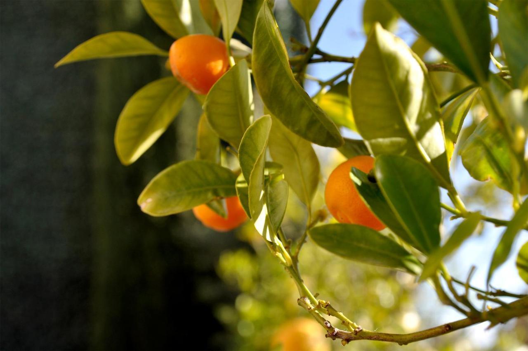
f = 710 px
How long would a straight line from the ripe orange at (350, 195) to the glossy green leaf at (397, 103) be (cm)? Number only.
6.2

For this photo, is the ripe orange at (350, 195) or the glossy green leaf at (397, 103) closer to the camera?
glossy green leaf

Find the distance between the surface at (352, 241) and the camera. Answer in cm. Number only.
28.0

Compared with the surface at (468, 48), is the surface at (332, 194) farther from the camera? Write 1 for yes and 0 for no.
1

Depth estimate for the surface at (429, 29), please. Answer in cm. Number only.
24.3

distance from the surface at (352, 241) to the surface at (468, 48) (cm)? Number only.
8.8

